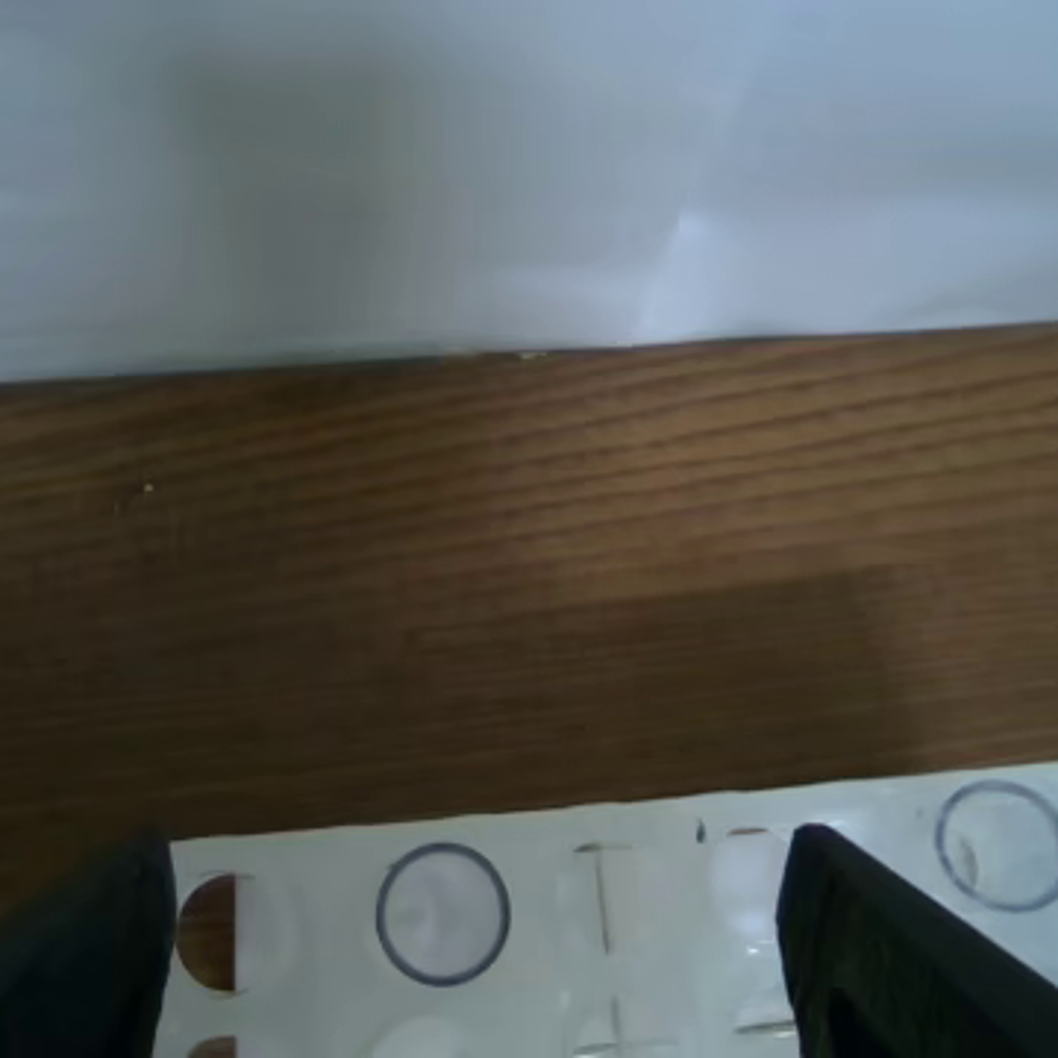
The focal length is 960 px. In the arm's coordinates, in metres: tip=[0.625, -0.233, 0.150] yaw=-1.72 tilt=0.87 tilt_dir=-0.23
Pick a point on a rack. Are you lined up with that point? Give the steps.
Rack: pixel (727, 912)
Where the gripper would land if lowered straight down: (455, 900)
Error right in the image ≈ 0.046 m
Error up in the image ≈ 0.000 m
Image right, in the arm's axes = (cos(yaw), sin(yaw)) = (cos(-1.72), sin(-1.72)) = (-0.149, -0.989)
Image up, in the arm's axes = (-sin(yaw), cos(yaw)) = (0.989, -0.149)
Move = error right × image right + error up × image up = 0.046 × (-0.149, -0.989) + 0.000 × (0.989, -0.149) = (-0.007, -0.045) m
Goal = tip + move = (0.625, -0.233) + (-0.007, -0.045) = (0.618, -0.278) m
Distance to move = √((-0.007)² + (-0.045)²) = 0.046 m
Lined up (within 0.02 m)? 0.046 ≥ 0.02, so no
